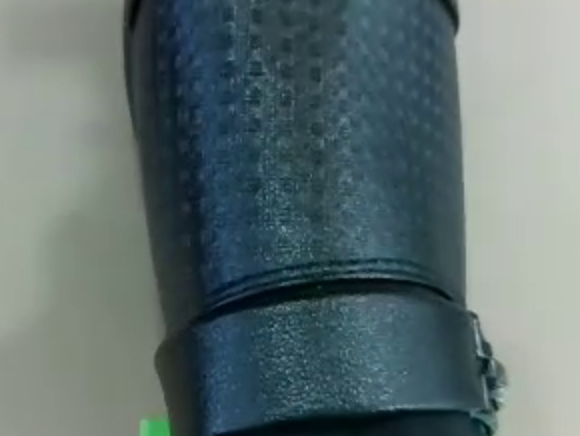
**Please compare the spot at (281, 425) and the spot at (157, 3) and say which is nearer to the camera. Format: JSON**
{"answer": "spot at (281, 425)"}

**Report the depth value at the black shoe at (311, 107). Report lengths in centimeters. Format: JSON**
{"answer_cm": 12.0}

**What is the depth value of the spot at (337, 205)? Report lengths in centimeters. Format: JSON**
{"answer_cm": 11.7}

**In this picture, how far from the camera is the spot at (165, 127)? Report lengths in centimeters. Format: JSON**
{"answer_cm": 12.5}

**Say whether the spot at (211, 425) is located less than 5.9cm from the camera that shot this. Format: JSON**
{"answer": false}

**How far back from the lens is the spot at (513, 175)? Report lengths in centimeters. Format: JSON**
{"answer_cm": 24.1}

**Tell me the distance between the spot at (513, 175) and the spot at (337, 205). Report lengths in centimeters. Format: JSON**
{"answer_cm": 14.3}

